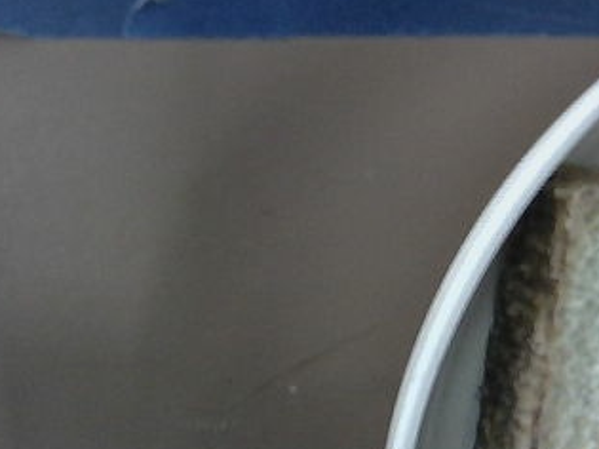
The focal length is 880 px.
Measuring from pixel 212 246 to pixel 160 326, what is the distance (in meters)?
0.02

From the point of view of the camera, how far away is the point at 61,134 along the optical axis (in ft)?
0.45

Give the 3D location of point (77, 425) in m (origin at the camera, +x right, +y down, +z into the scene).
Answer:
(-0.038, 0.034, 0.151)

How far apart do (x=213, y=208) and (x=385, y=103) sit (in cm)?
3.4

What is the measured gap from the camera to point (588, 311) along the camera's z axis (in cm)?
15.1

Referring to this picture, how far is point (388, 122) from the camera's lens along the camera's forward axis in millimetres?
152

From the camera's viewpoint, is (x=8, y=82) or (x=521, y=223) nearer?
(x=8, y=82)

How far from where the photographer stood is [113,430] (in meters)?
0.15

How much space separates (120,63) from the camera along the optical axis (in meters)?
0.14

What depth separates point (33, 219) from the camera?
0.456 feet

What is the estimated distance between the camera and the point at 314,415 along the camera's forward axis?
0.537 ft

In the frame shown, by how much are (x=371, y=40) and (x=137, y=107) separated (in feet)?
0.13

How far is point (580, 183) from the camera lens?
0.492 ft

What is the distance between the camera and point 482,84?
6.12 inches

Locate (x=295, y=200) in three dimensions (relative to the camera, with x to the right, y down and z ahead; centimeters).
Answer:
(-0.1, -0.4, 15.1)

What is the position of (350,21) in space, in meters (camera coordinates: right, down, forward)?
(0.009, -0.034, 0.145)

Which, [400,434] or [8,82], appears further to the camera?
[400,434]

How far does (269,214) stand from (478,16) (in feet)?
0.16

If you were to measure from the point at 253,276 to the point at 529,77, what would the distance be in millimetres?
61

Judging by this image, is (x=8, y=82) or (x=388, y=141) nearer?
(x=8, y=82)
